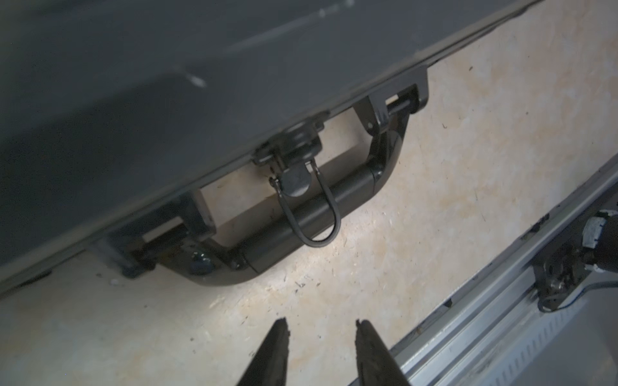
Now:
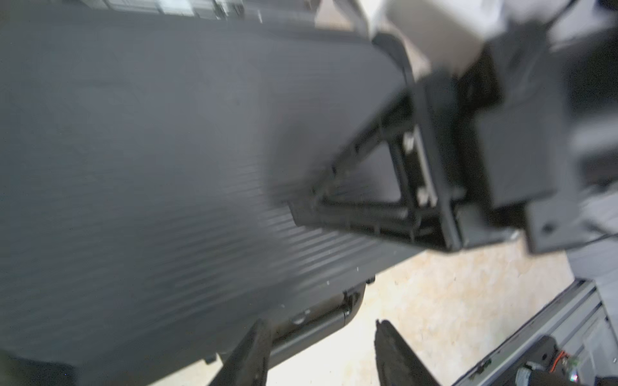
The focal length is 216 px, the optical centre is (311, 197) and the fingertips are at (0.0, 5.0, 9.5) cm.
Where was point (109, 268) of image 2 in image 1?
out of view
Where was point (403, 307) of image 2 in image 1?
[453, 160]
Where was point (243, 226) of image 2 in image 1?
out of view
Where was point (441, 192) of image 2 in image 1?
out of view
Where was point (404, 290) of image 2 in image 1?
[456, 135]
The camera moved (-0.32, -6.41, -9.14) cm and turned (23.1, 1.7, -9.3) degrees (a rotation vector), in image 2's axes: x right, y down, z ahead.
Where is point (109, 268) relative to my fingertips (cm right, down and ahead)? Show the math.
Same point in image 1: out of view, so can't triangulate
Depth ≈ 10.5 cm
Right of the camera ≈ -9.9 cm
Down from the camera ≈ 3.2 cm
From the fingertips = (right, down, depth) − fingertips = (-9.9, 3.2, 10.5) − (0.0, 5.0, 9.5) = (-9.9, -1.8, 1.0) cm
Would the fingertips close on that exact spot? no
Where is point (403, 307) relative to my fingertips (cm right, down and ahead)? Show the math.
Same point in image 1: (453, 160)
Lens distortion: small
Without the rotation = (453, 160) rotated by (-23.1, -1.7, 9.3) degrees = (446, 272)
Disparity in x = 446 − 403 = 43 px
Pixels from centre = 446 − 311 = 135 px
Depth = (focal length × move right − pixels from centre × move ahead) ÷ disparity = (216 × (-0.32) − 135 × (-9.14)) ÷ 43 = (-69.12 − (-1233.9)) ÷ 43 = 1164.78 ÷ 43 = 27.1 cm
Right of the camera ≈ 11.4 cm
Down from the camera ≈ 12.8 cm
From the fingertips = (right, down, depth) − fingertips = (11.4, 12.8, 27.1) − (0.0, 5.0, 9.5) = (11.4, 7.8, 17.6) cm
Would the fingertips close on that exact spot? no
